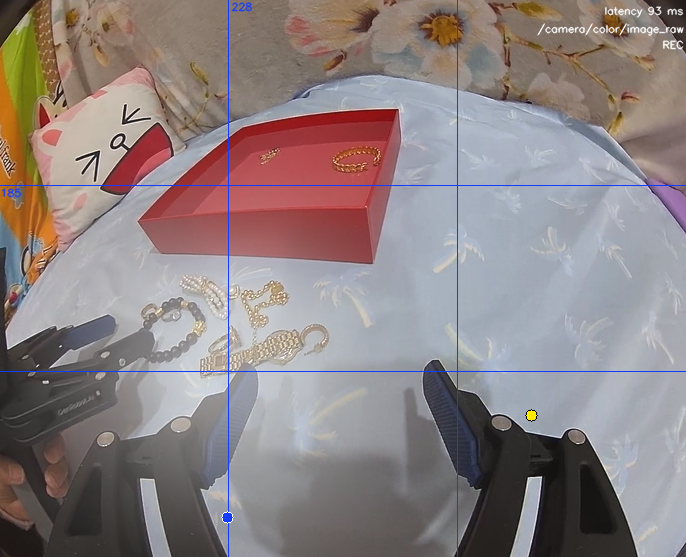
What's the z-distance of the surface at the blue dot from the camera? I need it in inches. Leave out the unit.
3.9

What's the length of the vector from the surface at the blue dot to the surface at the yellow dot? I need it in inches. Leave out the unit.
6.7

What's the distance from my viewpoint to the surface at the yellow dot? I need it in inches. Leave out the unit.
4.4

